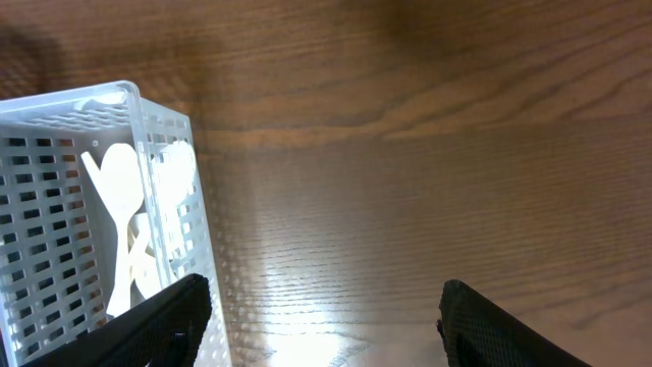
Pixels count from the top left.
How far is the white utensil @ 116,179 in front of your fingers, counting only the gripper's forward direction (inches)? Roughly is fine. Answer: Around 7 inches forward.
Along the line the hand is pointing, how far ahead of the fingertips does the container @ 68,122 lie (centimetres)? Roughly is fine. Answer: Around 17 centimetres forward.
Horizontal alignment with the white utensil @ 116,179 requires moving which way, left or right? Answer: Confirmed: left.
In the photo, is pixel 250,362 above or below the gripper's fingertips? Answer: In the photo, pixel 250,362 is below the gripper's fingertips.
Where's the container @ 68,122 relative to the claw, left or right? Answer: For the container @ 68,122, it's left.
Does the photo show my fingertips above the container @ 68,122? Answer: No.
